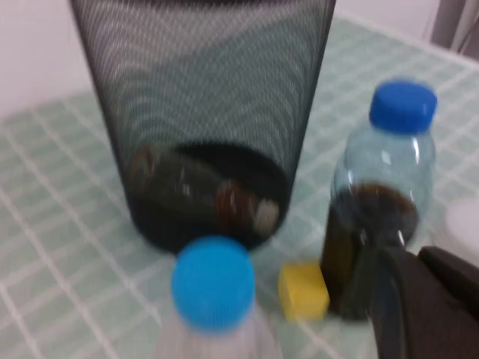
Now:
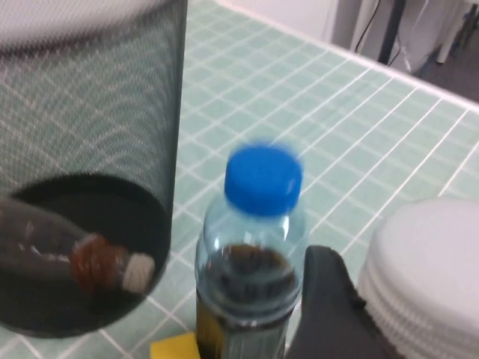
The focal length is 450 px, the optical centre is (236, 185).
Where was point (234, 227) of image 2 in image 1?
[374, 148]
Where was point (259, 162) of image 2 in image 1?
[401, 91]
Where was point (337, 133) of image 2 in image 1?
[442, 121]
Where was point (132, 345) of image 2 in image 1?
[261, 275]
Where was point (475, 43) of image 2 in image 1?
out of view
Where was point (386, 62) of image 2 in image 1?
out of view
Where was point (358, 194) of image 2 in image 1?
[463, 172]
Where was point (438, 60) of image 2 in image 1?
out of view
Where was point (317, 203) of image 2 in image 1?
hidden
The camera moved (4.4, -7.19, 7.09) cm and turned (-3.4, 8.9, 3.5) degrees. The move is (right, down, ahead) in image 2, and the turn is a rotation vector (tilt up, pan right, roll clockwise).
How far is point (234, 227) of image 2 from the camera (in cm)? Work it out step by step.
Match in image 1: (374, 148)
Lens distortion: small
With the camera's turn undone = (374, 148) rotated by (3.4, -8.9, -3.5) degrees = (298, 117)
Disparity in y = 117 - 227 = -110 px
Pixels from centre = 117 - 185 = -68 px
Depth = (focal length * move down - pixels from centre * move ahead) / disparity = (450 * (-7.19) - (-68) * 7.09) / (-110) = (-3235.5 - (-482.12)) / (-110) = -2753.38 / (-110) = 25.0 cm
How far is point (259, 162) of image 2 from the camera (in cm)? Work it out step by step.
Match in image 1: (401, 91)
Lens distortion: small
With the camera's turn undone = (401, 91) rotated by (3.4, -8.9, -3.5) degrees = (321, 60)
Disparity in y = 60 - 162 = -102 px
Pixels from centre = 60 - 185 = -125 px
Depth = (focal length * move down - pixels from centre * move ahead) / disparity = (450 * (-7.19) - (-125) * 7.09) / (-102) = (-3235.5 - (-886.25)) / (-102) = -2349.25 / (-102) = 23.0 cm
